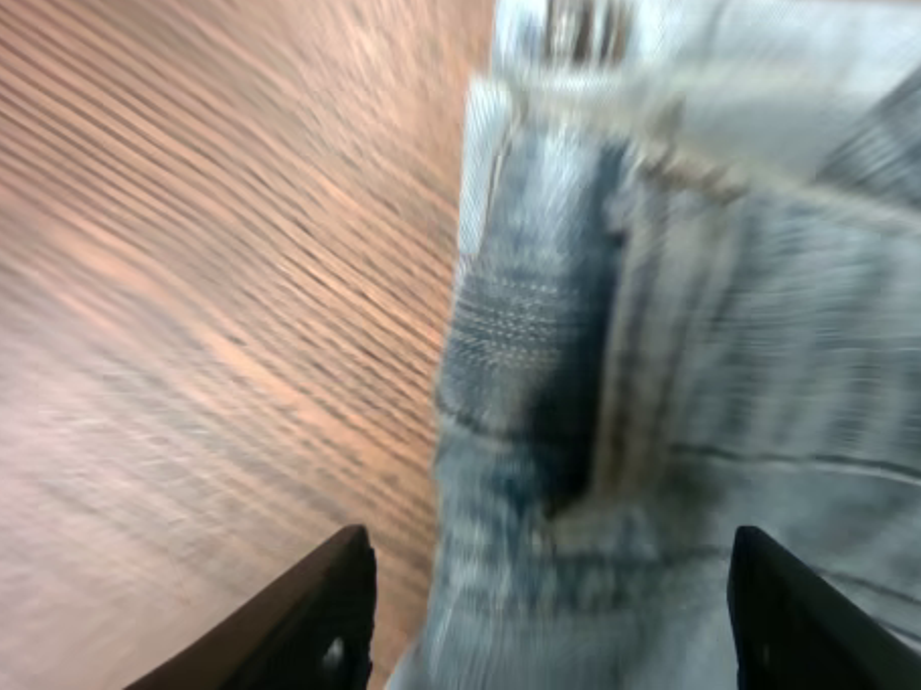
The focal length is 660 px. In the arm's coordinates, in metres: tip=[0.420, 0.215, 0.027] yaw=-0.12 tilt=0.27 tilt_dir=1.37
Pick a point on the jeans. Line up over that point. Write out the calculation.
Jeans: at (828, 326)
Going straight down, the gripper lands at: (549, 493)
Error right in the picture ≈ 0.048 m
Error up in the picture ≈ 0.030 m
Picture right, in the arm's axes = (cos(yaw), sin(yaw)) = (cos(-0.12), sin(-0.12)) = (0.993, -0.120)
Picture up, in the arm's axes = (-sin(yaw), cos(yaw)) = (0.120, 0.993)
Move = error right × picture right + error up × picture up = 0.048 × (0.993, -0.120) + 0.030 × (0.120, 0.993) = (0.051, 0.024) m
Target = tip + move = (0.420, 0.215) + (0.051, 0.024) = (0.471, 0.239) m
Distance to move = √(0.051² + 0.024²) = 0.056 m
Lined up before moving (within 0.02 m)? 0.056 ≥ 0.02, so no
